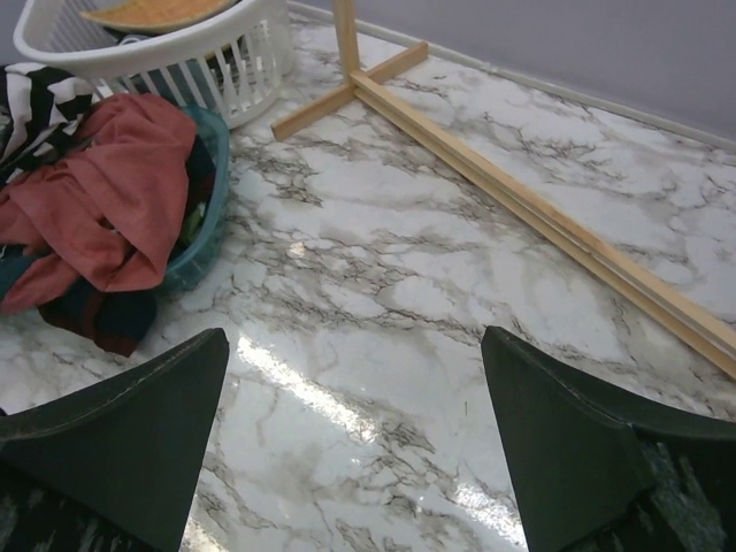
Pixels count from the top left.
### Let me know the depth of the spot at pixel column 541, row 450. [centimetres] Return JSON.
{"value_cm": 10.0}

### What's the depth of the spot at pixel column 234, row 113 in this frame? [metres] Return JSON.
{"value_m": 0.624}

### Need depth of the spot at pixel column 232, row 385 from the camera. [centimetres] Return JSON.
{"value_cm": 44.4}

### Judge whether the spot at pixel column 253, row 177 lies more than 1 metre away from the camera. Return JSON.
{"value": false}

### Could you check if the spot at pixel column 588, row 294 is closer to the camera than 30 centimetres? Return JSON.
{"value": false}

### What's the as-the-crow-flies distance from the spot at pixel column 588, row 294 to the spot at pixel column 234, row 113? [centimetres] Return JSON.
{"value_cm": 50.8}

